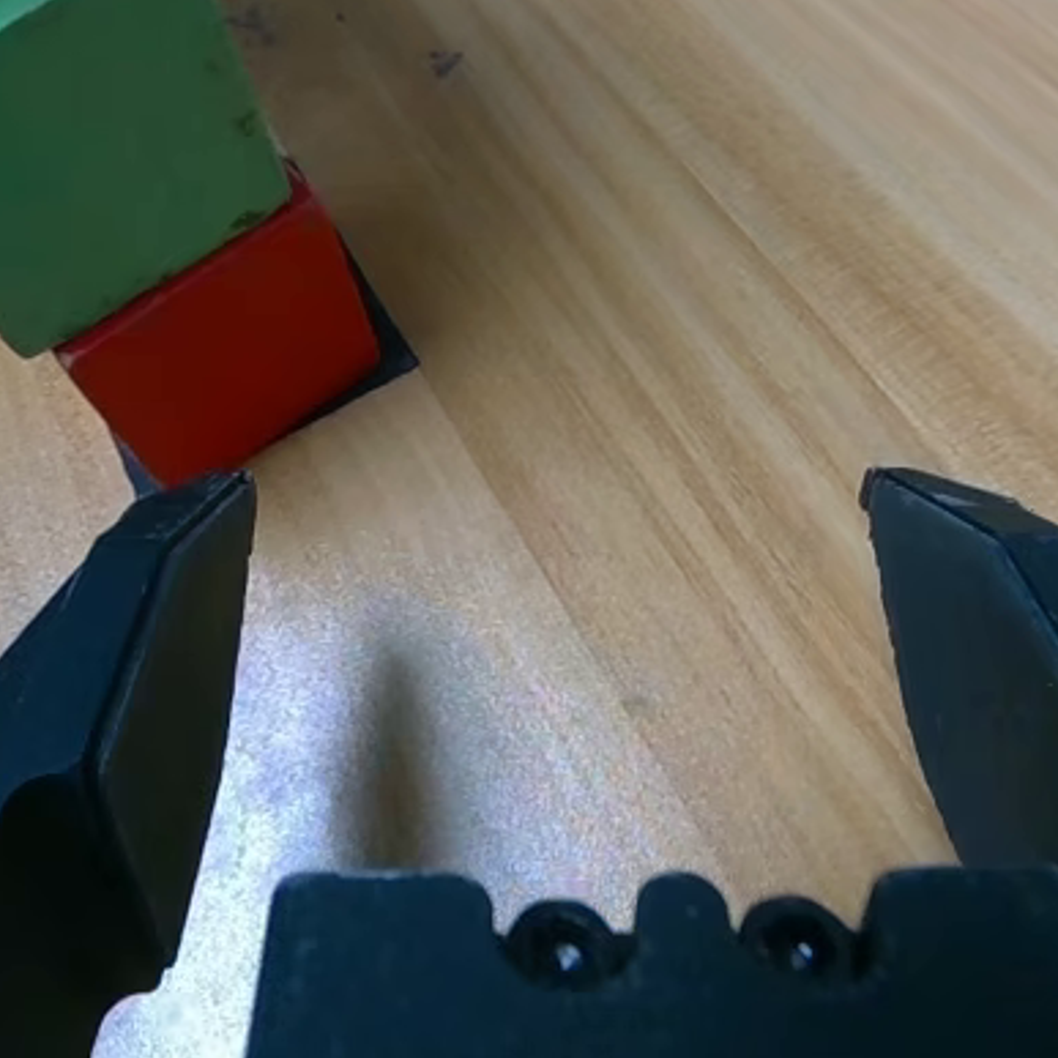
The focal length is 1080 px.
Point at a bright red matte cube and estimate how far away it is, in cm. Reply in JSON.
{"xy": [231, 345], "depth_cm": 15.2}
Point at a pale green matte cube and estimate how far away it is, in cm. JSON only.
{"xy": [66, 170], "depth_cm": 12.0}
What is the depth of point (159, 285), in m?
0.140
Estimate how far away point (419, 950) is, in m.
0.061
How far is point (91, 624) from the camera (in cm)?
9.0
